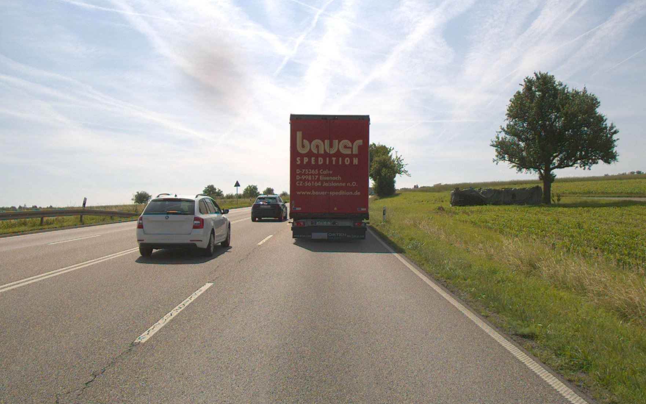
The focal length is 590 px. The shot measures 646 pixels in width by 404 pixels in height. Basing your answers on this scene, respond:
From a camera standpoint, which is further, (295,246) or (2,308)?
(295,246)

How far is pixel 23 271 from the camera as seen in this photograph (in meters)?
11.8

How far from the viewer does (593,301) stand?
8.55 metres

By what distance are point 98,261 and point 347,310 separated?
25.1 ft

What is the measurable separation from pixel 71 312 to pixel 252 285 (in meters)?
3.08

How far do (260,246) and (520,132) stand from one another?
4229cm

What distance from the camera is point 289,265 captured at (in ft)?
42.0

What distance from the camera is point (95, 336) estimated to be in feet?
21.0

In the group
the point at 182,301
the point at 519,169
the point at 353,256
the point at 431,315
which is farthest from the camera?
the point at 519,169

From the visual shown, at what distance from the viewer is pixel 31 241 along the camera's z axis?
1980 centimetres

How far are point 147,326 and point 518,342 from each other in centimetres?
414

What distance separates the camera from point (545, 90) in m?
54.1

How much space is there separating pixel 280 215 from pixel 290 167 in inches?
569

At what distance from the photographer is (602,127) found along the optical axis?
52474mm

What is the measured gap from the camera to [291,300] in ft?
28.5

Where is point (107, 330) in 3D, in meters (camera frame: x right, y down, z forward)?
(-2.42, 1.37, 6.67)

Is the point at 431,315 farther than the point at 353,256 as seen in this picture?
No

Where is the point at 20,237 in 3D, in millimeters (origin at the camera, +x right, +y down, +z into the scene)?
(-11290, 1271, 22122)

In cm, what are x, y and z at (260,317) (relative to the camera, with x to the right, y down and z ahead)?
(-78, 138, 745)

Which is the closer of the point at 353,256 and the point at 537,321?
the point at 537,321

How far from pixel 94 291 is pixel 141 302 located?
1.35 m

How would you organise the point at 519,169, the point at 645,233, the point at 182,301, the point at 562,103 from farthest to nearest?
the point at 519,169 → the point at 562,103 → the point at 645,233 → the point at 182,301

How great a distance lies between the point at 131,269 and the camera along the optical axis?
1214cm
